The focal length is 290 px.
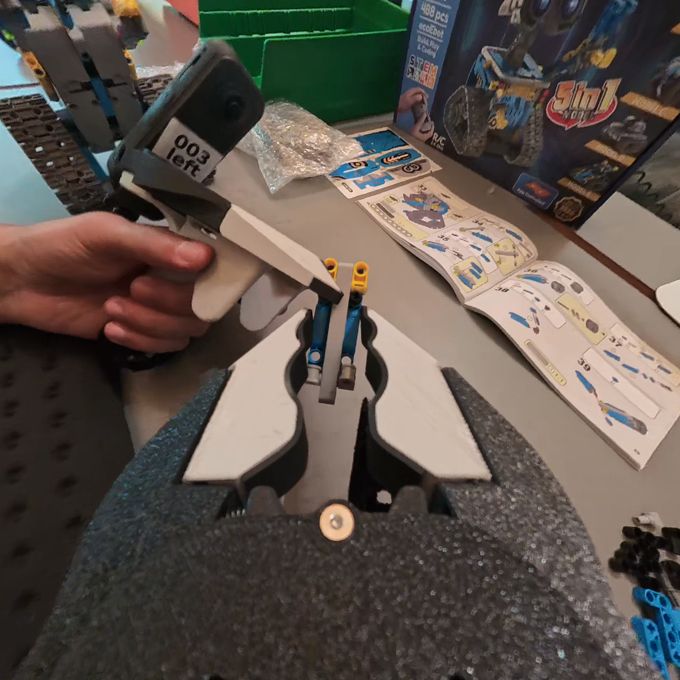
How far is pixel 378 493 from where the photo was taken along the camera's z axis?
0.634 ft

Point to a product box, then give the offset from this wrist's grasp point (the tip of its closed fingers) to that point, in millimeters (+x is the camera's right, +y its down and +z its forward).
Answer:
(533, 92), offset (218, -262, 167)

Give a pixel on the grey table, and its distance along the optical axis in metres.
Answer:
(423,331), 0.267 metres

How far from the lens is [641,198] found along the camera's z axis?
1832mm

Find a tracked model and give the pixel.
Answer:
(55, 110)

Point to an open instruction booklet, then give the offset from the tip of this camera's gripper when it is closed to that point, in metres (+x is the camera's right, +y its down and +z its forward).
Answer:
(515, 294), offset (0.176, -0.030, 0.132)

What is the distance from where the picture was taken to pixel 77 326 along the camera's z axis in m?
0.185

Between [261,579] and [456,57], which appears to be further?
[456,57]

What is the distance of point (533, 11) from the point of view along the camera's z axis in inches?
11.14

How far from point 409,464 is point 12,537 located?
0.213 metres

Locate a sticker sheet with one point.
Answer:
(379,162)

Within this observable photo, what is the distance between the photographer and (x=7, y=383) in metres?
0.184

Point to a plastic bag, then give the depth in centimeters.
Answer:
(298, 140), 33.3 centimeters

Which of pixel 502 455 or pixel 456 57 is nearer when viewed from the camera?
pixel 502 455

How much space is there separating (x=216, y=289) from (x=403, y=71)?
471mm

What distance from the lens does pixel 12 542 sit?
145mm

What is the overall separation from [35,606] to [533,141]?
0.568m

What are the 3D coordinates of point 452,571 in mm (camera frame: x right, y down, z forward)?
(18, 37, 45)

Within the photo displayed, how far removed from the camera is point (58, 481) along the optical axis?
16.1 cm

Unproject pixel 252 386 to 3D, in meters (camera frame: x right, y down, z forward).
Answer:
(-0.027, 0.014, 0.087)

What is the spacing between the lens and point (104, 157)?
0.343m

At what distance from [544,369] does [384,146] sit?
383mm

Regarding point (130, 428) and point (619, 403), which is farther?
point (619, 403)
